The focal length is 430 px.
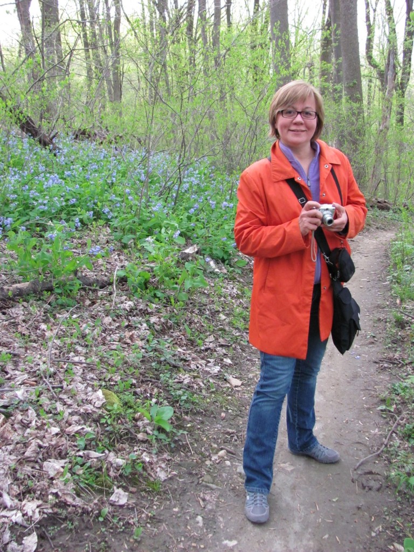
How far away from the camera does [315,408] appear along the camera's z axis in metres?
3.28

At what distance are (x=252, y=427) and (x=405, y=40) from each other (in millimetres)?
16123

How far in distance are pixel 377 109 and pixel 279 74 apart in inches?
214

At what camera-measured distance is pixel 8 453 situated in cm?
222

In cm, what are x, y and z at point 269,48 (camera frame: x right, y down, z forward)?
(108, -395, 747)

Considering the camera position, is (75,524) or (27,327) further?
(27,327)

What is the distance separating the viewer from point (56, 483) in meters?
2.15

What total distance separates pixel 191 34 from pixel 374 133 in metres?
6.54

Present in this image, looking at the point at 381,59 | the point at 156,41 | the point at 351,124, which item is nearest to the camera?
the point at 156,41

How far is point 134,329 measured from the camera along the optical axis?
3697mm

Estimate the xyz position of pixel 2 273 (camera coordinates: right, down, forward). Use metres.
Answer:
(-1.85, -0.03, 3.89)

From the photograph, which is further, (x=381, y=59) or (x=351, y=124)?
(x=381, y=59)

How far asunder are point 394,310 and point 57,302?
3.38m

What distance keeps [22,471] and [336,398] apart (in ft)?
7.63

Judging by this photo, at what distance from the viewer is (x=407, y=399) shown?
3170 millimetres

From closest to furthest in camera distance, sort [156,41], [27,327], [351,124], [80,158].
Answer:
[27,327]
[156,41]
[80,158]
[351,124]

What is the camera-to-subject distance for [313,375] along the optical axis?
2439mm

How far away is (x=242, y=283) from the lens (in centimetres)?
539

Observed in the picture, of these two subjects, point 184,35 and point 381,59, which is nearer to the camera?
point 184,35

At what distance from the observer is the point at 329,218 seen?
6.50 feet

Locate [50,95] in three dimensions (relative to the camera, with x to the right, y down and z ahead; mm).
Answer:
(-2481, -2867, 6828)

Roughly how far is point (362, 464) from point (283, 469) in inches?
19.4

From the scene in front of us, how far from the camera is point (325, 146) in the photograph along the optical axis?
227 cm
